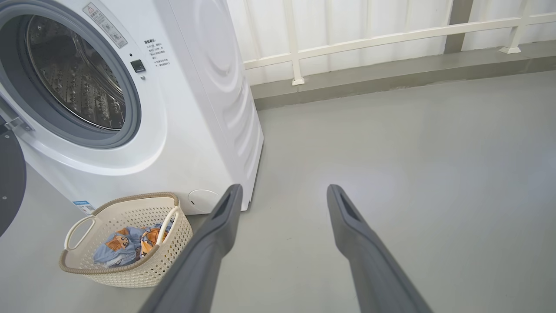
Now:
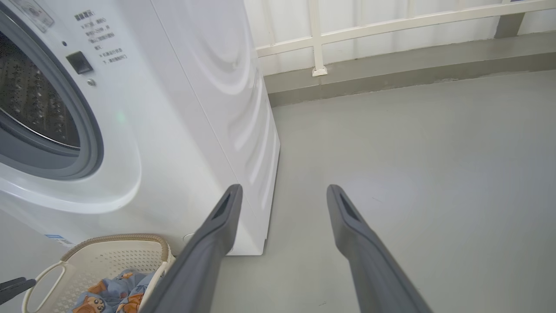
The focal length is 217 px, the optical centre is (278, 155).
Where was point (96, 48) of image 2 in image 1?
[153, 58]
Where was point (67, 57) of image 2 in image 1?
[131, 62]
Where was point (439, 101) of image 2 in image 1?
[390, 104]
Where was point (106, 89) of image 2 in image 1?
[152, 82]
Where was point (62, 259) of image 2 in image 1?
[93, 213]
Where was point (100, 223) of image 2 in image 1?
[126, 185]
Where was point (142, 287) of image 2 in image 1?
[157, 228]
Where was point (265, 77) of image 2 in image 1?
[252, 85]
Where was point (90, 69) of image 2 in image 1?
[144, 70]
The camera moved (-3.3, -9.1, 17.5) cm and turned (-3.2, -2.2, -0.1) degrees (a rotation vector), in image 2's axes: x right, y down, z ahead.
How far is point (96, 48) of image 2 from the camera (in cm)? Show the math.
Match in image 1: (153, 58)
Lens distortion: too large to triangulate
Estimated depth: about 19.8 cm
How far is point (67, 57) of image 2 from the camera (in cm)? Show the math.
Match in image 1: (131, 62)
Lens distortion: too large to triangulate
Estimated depth: about 22.1 cm
